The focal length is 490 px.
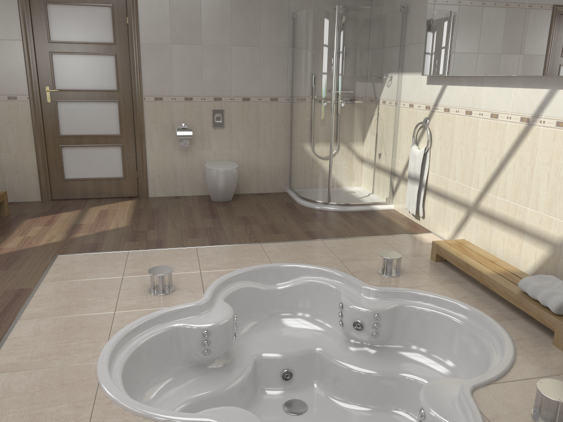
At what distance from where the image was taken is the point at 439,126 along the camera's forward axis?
4.02 meters

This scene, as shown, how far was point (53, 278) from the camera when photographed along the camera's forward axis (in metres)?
3.13

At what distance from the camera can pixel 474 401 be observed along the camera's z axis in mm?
1967

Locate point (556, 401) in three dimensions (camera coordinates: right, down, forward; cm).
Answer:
(103, 72, 183)

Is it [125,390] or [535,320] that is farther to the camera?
[535,320]

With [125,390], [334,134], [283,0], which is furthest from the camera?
[283,0]

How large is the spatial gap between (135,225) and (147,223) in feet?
0.36

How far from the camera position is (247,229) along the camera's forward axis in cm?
419

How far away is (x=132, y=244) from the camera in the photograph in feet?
12.4

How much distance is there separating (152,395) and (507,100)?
111 inches

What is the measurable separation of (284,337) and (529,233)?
5.55 feet

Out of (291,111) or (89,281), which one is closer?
(89,281)

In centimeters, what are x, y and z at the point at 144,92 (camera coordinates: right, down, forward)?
(-140, -121, 497)

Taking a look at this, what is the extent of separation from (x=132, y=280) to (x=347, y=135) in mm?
2501

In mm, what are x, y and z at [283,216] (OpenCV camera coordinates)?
(23, 49, 4621)

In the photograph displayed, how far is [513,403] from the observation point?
1988 mm

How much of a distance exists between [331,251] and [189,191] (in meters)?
2.21

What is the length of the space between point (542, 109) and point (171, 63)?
11.4ft

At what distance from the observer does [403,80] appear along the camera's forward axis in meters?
4.59

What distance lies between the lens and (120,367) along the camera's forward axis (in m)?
2.28

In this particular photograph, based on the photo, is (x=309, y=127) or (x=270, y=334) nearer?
(x=270, y=334)

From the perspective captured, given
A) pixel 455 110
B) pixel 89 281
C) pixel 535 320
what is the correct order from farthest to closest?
1. pixel 455 110
2. pixel 89 281
3. pixel 535 320

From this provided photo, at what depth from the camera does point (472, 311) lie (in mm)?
2749
